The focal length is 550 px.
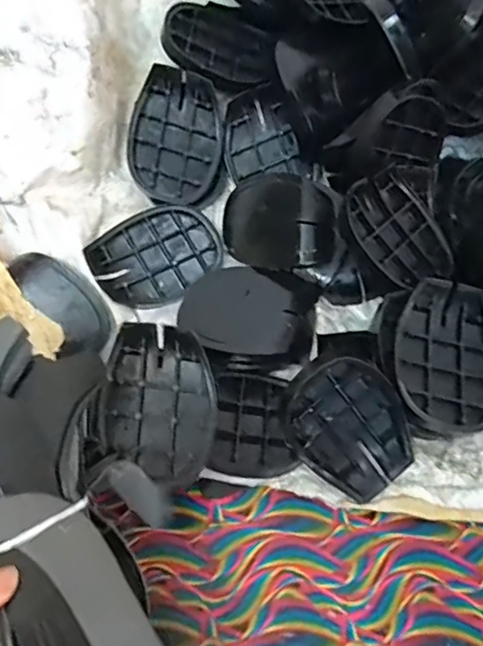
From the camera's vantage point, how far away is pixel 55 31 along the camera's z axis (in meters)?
0.486

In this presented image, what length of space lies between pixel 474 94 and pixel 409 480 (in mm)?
388

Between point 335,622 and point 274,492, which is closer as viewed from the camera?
point 335,622

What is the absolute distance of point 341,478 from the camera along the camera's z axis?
1.497 feet

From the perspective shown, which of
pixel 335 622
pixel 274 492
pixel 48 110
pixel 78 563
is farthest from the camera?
pixel 48 110

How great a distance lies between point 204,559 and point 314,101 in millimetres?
413

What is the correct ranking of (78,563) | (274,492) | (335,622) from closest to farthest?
(78,563) → (335,622) → (274,492)

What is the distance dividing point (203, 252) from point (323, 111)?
6.95 inches

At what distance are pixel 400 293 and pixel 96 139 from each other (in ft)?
1.067

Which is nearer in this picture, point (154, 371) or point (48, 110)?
point (154, 371)

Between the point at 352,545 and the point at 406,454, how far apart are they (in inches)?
3.33

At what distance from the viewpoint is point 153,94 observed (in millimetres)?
542

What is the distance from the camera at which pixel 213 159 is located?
0.543 metres

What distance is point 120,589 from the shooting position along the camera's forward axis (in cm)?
32.5

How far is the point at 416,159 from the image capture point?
0.517 meters

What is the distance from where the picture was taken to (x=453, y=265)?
51.1cm

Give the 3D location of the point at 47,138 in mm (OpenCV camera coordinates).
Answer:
(-179, -170, 510)

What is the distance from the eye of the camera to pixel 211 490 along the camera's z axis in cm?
45.3

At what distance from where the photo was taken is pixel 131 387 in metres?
0.434

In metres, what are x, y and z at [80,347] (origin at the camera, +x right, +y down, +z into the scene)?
(-0.144, 0.022, 0.495)

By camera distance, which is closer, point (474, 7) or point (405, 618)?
point (405, 618)

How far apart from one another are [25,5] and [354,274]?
0.375 m

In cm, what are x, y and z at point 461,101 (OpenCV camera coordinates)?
(22.2, -22.3, 54.5)
